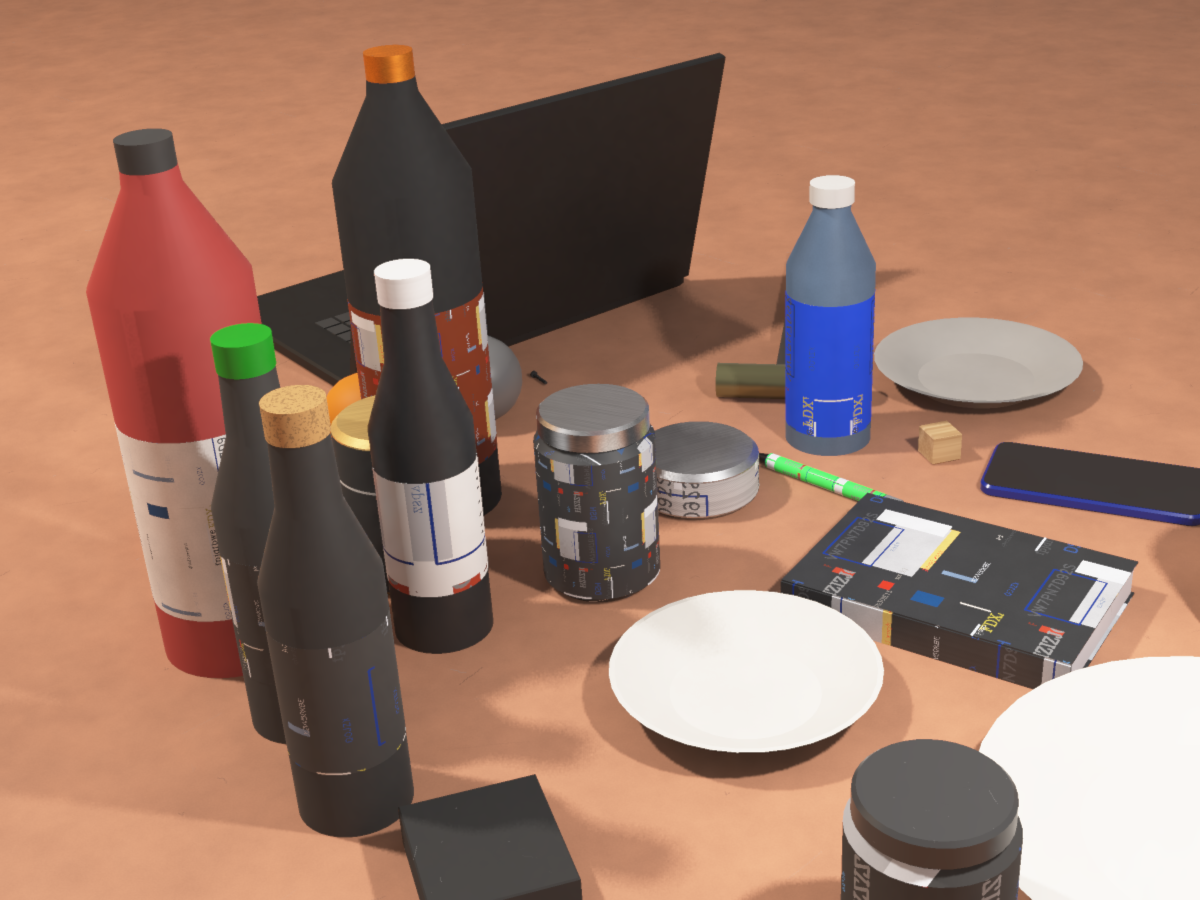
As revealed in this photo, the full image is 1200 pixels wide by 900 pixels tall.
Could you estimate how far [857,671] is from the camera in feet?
2.837

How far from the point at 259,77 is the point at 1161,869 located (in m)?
1.766

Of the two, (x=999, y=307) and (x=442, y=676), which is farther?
(x=999, y=307)

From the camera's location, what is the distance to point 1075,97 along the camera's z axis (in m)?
1.880

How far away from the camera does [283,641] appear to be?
0.740m

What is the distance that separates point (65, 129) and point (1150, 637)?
155.9 centimetres

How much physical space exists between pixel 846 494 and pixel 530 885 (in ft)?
1.410

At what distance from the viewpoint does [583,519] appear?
933 millimetres

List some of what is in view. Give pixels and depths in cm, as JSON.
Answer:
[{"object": "book", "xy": [966, 590], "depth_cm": 91.6}, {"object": "plate", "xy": [746, 671], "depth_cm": 88.9}]

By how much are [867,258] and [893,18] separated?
134.1 centimetres

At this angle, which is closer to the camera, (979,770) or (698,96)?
(979,770)

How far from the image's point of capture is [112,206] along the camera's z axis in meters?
1.704

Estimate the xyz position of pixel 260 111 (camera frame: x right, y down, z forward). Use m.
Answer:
(-0.436, -0.435, 2.016)

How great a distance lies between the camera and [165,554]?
88.3 centimetres

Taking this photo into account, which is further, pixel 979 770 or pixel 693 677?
pixel 693 677

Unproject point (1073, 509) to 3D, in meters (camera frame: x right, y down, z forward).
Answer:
(0.312, 0.039, 1.035)

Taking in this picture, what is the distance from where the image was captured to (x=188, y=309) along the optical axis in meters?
0.813

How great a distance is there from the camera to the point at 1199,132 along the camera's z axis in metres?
1.734
